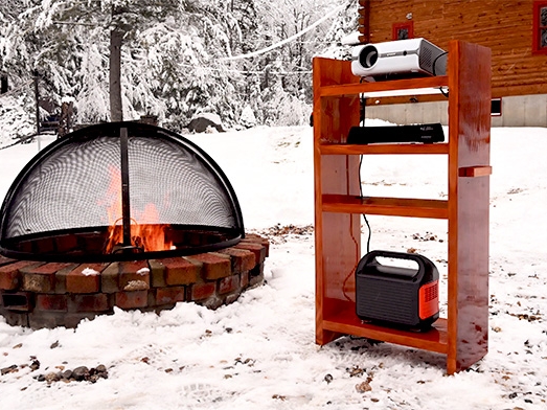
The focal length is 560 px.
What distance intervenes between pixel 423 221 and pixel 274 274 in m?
3.51

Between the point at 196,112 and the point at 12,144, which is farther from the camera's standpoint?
the point at 196,112

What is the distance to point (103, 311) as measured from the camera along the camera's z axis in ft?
10.5

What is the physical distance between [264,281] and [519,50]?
12307 millimetres

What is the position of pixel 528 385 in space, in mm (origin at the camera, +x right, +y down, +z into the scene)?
(1121, 793, 2490)

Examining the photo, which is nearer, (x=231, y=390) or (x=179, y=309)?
(x=231, y=390)

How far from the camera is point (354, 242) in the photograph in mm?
3356

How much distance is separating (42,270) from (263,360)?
1.38 m

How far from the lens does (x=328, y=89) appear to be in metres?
2.85

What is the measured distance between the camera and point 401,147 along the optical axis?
2.65 metres

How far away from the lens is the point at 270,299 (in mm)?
3747

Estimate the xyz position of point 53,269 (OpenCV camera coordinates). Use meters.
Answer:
(-1.26, 0.37, 3.17)

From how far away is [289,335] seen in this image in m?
3.14

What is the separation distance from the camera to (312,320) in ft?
11.1

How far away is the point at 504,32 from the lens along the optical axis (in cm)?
1401

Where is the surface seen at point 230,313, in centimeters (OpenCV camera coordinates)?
(-27, 67, 344)

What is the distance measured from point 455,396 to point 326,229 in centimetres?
105

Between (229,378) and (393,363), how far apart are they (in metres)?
0.81

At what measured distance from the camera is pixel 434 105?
49.1ft

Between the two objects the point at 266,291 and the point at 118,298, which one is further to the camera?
the point at 266,291

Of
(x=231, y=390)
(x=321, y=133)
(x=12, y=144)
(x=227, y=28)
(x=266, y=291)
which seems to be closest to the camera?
(x=231, y=390)

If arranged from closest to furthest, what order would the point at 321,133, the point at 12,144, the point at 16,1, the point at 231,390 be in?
the point at 231,390
the point at 321,133
the point at 12,144
the point at 16,1

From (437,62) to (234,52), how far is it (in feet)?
74.0
